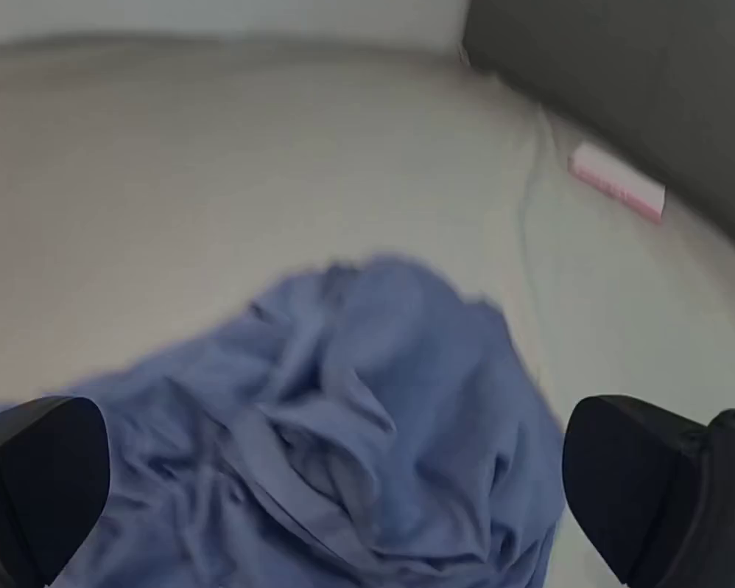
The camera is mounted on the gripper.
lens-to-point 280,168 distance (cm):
52.2
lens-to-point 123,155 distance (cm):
47.1
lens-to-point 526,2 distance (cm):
93.8
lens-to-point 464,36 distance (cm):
120.6
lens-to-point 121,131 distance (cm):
50.7
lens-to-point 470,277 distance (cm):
44.9
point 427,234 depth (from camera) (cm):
48.5
